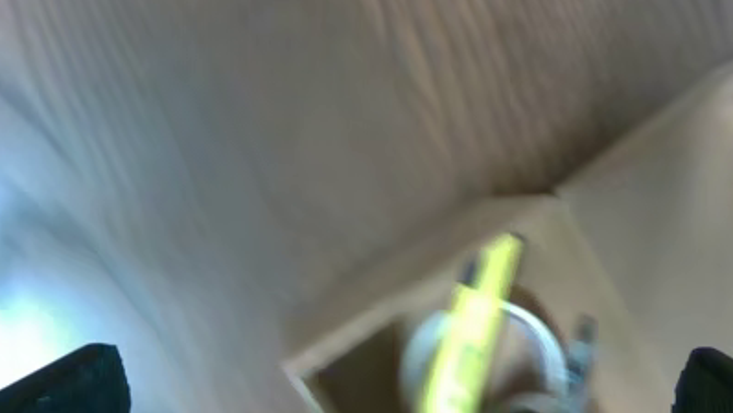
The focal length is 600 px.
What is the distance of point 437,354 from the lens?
328 millimetres

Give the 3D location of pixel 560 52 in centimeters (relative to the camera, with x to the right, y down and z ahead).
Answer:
(12.1, -9.6, 36.2)

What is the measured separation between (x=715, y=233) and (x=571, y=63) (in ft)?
0.474

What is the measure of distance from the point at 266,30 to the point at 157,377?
19.7 centimetres

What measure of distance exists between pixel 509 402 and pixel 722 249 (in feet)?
0.562

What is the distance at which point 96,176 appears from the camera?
0.323 meters

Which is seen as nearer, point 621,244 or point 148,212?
point 148,212

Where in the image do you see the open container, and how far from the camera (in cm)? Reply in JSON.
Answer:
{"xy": [724, 207], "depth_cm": 37.5}

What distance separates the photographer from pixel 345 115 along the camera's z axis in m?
0.342

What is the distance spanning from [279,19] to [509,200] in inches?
6.71

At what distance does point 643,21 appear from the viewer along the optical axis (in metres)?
0.370

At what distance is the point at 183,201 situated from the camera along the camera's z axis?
33.0 cm

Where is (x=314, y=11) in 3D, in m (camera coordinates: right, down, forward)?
(-0.030, -0.112, 0.339)

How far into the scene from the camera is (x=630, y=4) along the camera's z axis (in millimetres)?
369

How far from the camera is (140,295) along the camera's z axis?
32.7 cm

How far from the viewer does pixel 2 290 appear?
31.7cm

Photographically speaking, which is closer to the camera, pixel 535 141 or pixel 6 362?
pixel 6 362
